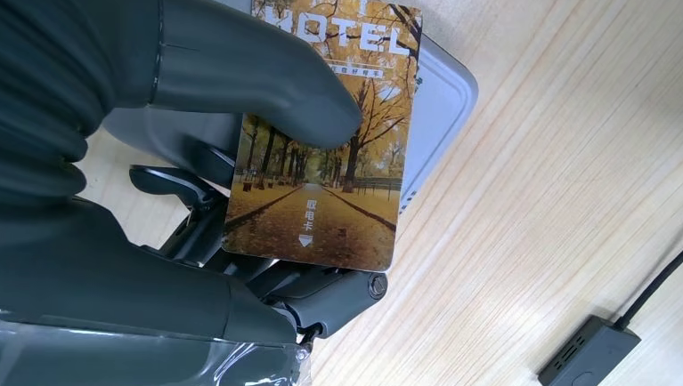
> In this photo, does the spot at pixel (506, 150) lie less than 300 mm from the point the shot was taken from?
yes
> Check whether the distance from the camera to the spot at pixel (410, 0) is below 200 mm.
yes
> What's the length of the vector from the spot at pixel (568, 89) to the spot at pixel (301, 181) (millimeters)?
approximately 137 mm
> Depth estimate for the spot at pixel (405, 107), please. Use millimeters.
approximately 123 mm
